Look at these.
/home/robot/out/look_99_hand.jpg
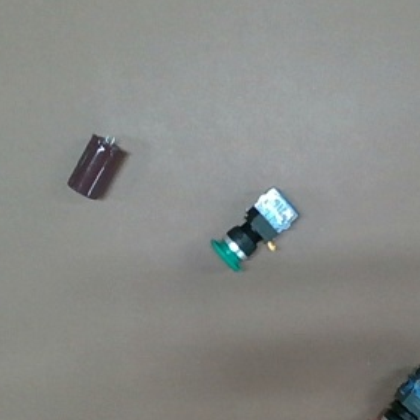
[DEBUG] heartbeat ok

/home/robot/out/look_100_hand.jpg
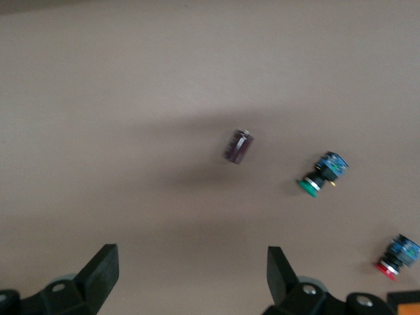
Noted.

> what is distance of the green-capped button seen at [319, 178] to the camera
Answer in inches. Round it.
approximately 17 inches
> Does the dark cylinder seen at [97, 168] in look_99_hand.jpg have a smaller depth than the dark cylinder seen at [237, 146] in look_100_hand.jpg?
no
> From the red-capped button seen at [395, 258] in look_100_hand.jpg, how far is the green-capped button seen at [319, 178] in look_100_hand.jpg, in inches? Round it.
approximately 9 inches
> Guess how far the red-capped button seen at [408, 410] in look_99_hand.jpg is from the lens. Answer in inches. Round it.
approximately 21 inches
